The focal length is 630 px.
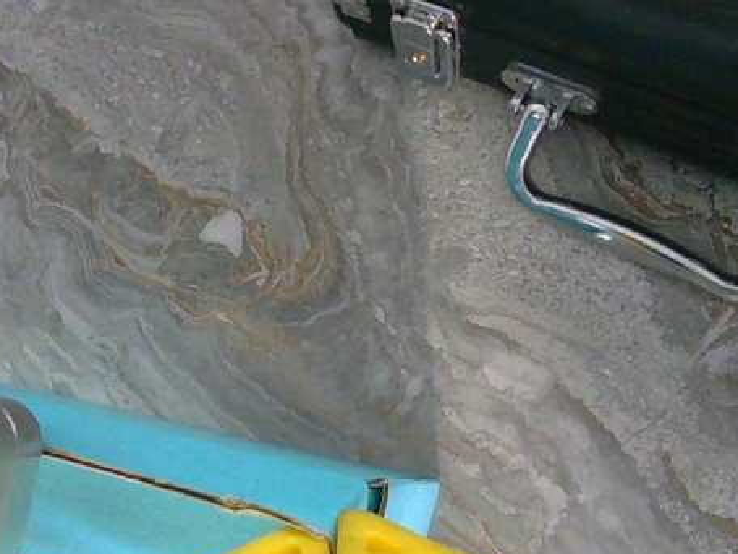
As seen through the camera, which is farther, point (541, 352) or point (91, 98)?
point (91, 98)

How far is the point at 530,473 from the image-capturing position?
22.2 centimetres

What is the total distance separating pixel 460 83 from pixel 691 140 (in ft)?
0.31

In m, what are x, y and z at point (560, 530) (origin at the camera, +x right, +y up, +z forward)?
(0.065, -0.086, 0.215)

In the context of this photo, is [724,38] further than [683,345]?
No

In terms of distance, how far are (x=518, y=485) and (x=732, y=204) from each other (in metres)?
0.13

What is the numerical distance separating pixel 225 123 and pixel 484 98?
114 millimetres

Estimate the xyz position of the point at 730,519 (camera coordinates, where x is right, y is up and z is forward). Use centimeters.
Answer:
(11.7, -7.9, 20.8)

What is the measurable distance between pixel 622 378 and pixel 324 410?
0.355 feet

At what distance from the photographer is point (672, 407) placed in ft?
0.72

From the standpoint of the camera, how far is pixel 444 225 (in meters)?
0.26

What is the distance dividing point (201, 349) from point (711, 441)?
190mm

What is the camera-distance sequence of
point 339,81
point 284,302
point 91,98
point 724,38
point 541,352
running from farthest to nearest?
point 91,98 → point 339,81 → point 284,302 → point 541,352 → point 724,38

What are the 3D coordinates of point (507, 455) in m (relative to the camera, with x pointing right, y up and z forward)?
(0.049, -0.064, 0.225)

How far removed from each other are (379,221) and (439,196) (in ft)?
0.09

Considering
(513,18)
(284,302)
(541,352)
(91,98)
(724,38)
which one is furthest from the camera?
(91,98)

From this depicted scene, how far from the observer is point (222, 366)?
0.831 ft

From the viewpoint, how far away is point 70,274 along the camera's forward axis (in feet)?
0.91

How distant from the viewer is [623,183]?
0.25 m

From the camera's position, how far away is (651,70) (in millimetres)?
201

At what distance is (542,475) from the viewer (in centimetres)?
22.1

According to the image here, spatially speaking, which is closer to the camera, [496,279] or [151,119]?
[496,279]

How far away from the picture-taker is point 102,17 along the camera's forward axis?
0.32m
